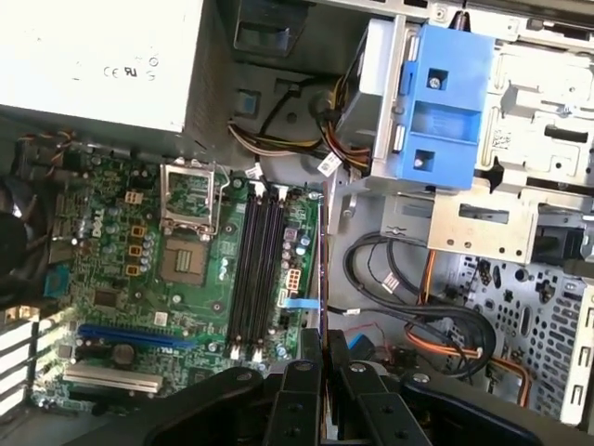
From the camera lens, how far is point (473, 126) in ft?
0.642

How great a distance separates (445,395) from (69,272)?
0.352 meters

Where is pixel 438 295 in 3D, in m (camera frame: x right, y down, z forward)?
(0.140, 0.067, 0.362)

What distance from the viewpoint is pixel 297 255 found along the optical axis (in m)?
0.345

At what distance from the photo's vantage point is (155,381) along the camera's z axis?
33.8 cm

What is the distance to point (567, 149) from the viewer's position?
0.205 m

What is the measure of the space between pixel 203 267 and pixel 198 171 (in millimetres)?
89

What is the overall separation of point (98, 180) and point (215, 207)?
0.366 feet

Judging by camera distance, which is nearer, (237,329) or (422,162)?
(422,162)

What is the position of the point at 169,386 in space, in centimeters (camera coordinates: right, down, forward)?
(-12.3, 15.3, 34.9)

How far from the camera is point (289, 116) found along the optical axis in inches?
13.82

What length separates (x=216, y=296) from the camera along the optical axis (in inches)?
13.66

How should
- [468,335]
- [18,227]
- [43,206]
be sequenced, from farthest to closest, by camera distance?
[468,335]
[43,206]
[18,227]

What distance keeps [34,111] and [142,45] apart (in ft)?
0.231

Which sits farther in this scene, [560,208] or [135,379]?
[135,379]

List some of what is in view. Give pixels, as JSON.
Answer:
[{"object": "ram", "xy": [322, 270]}]

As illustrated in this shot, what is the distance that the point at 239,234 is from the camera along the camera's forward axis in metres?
0.345

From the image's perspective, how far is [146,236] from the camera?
1.098 feet
